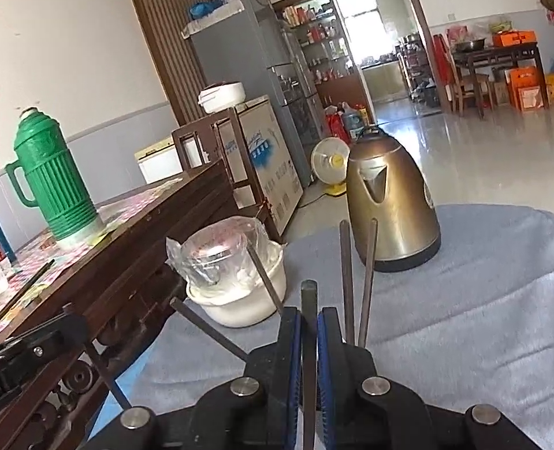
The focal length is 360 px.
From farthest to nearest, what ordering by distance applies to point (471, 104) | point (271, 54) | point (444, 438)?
point (471, 104) → point (271, 54) → point (444, 438)

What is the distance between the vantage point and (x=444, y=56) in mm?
3648

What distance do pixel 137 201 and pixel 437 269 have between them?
755 millimetres

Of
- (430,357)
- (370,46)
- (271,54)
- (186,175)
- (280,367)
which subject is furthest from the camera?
(370,46)

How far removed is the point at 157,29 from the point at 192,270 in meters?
2.670

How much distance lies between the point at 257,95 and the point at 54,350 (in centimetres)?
294.0

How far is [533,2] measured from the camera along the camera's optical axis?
2.935m

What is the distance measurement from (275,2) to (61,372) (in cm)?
477.2

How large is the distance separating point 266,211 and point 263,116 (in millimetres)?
1049

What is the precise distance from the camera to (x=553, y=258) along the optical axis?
16.62 inches

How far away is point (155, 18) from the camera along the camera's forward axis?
7.974 feet

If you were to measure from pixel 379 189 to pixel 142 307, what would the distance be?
51.3 cm

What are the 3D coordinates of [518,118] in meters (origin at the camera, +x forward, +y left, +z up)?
(2.867, -2.417, 1.083)

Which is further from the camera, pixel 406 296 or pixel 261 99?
pixel 261 99

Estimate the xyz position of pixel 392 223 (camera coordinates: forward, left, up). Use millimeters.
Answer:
(548, -184, 2)

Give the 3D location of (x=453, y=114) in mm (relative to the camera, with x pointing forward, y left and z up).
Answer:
(3761, -2114, 1348)

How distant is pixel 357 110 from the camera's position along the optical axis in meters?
4.178

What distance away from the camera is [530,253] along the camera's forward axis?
0.458 metres

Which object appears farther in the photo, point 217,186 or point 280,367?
point 217,186

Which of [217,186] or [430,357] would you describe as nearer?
[430,357]

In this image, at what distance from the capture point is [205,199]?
948 millimetres

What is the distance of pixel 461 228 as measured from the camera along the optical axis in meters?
0.607

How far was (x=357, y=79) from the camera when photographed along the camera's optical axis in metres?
4.230
